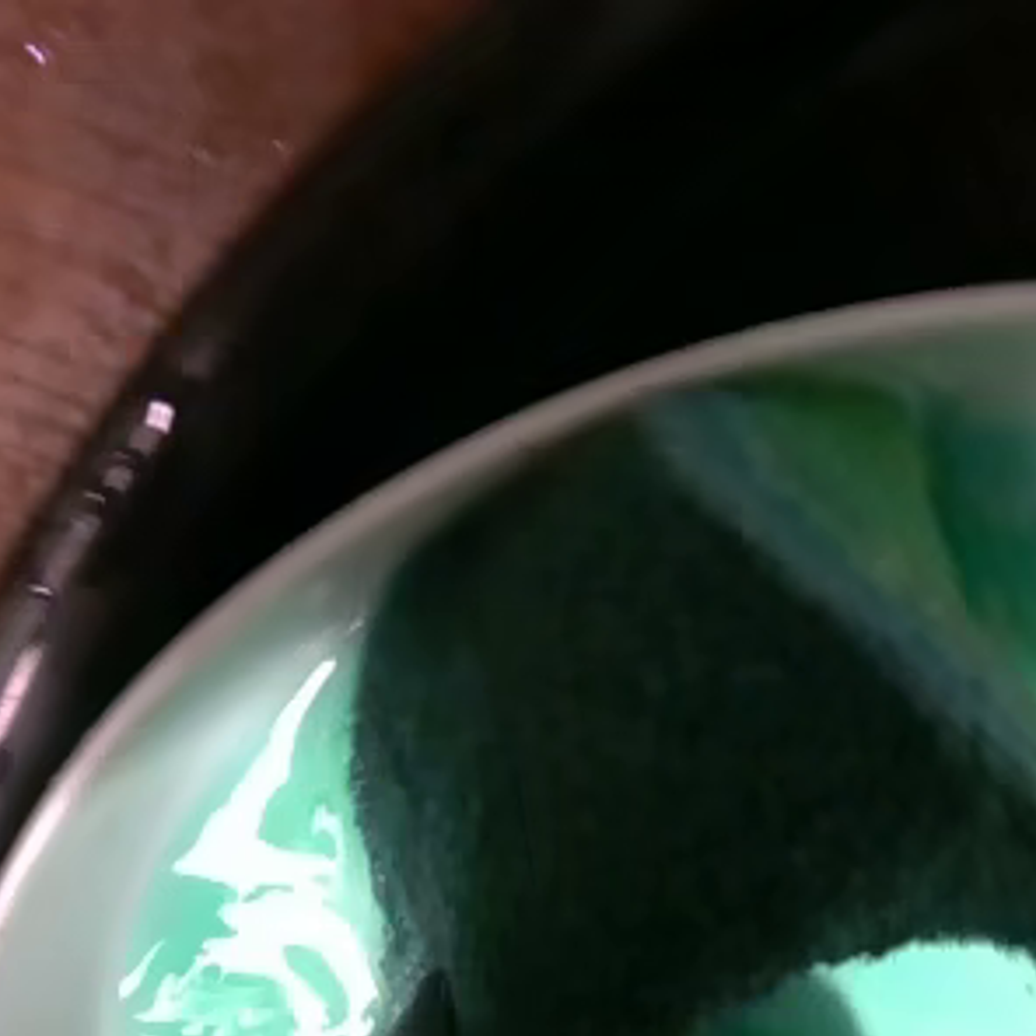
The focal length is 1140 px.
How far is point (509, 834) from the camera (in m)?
0.080
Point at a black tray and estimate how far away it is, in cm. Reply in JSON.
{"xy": [652, 173], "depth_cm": 8.7}
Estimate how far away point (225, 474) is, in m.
0.097
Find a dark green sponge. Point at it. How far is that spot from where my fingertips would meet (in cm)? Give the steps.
Where the fingertips would meet: pixel (515, 1034), depth ≈ 9.5 cm
Dark green sponge: pixel (715, 782), depth ≈ 7.9 cm
Ahead = object depth - fingertip depth = 7.9 - 9.5 = -1.6 cm
Right of the fingertips ≈ 1.4 cm
Down from the fingertips ≈ -2.3 cm
Distance = sqrt(ahead^2 + right^2 + down^2) = sqrt((-1.6)^2 + 1.4^2 + (-2.3)^2) = 3.1 cm
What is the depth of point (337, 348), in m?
0.093
